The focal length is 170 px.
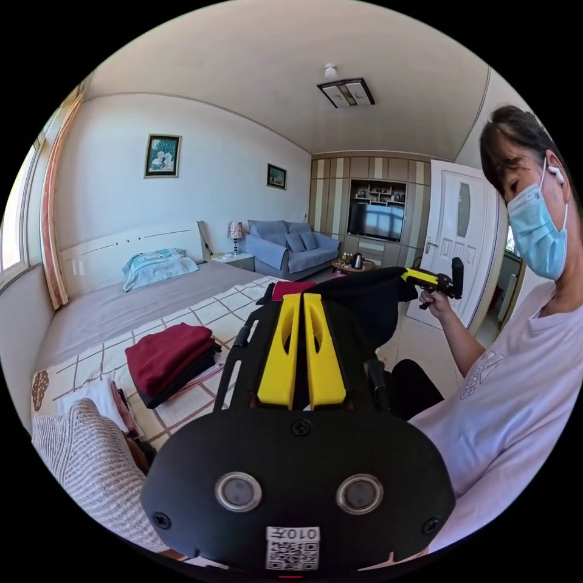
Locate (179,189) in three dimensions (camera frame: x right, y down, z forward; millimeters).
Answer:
(-1493, -1359, 1746)

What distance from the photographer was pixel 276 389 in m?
0.063

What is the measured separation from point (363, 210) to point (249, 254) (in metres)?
2.847

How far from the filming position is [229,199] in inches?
94.10

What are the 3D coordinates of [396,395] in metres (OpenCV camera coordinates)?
(0.408, 0.401, 0.512)

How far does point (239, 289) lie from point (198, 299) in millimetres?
312

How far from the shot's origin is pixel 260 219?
3.019 m

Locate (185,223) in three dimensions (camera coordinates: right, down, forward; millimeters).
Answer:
(-1437, -934, 1962)

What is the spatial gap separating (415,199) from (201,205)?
4.018 meters

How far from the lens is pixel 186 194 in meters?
1.848

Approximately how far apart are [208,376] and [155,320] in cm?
57.7

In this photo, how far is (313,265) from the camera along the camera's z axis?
3051 mm

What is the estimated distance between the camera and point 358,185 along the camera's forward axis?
345.7 centimetres

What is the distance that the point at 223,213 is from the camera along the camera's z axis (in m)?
2.385

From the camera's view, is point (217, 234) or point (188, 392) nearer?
point (188, 392)

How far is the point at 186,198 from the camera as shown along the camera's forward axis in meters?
1.871

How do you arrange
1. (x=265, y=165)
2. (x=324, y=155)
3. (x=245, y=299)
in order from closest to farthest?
(x=245, y=299) < (x=265, y=165) < (x=324, y=155)

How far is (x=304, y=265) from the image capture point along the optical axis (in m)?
2.792

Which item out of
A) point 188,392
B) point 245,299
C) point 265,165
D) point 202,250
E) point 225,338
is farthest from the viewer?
point 265,165

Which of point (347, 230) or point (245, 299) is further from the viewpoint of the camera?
point (347, 230)

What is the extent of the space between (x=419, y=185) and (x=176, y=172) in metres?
4.333

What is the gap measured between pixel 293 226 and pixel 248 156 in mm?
1676
